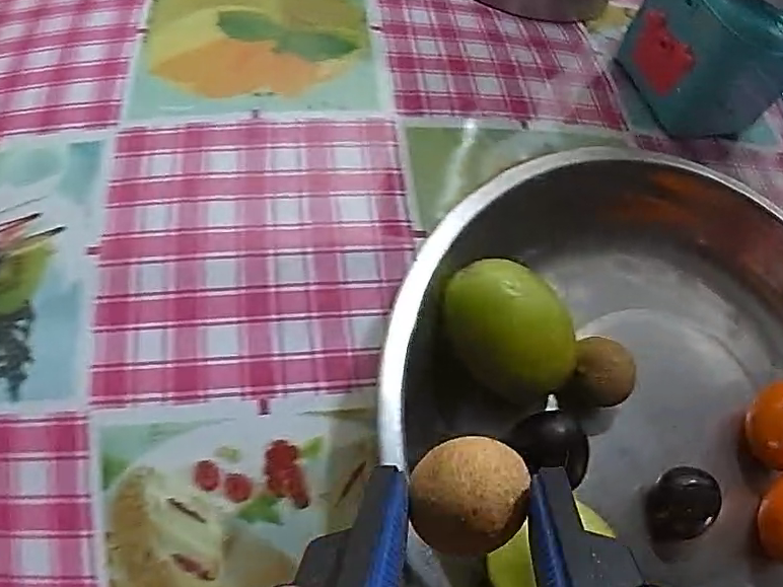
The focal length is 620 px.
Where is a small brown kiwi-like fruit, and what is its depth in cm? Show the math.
Location: (602, 372)
Opposite edges: (597, 407), (610, 339)
Size in pixels = sqrt((610 - 597)^2 + (407 - 339)^2) = 69 px
Physical size: about 2.4 cm
Distance from the camera = focal length * physical size / size in pixels = 620 * 2.4 / 69 = 21.6 cm
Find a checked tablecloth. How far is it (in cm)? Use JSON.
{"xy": [45, 235], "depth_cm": 20.2}
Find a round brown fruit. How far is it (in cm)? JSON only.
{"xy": [471, 494], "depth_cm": 11.9}
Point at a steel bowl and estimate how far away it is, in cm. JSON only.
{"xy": [704, 205], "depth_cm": 26.1}
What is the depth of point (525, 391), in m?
0.20
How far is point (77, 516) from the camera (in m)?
0.17
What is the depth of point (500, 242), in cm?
22.9
